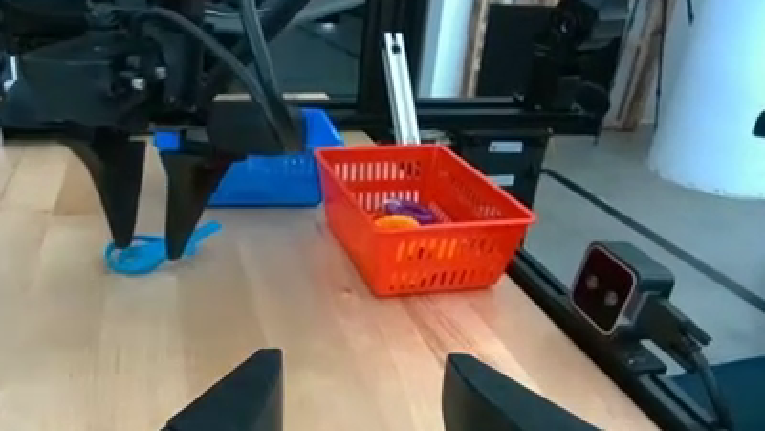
Because of the blue basket near column 266, row 182, which side of the frame is the risky lane, right or left?
1: right
2: left
2
Stitching this image onto the right end of a panorama, would the blue basket near column 266, row 182 sit nearer the stitch line than the far edge?
1: yes
2: no
1
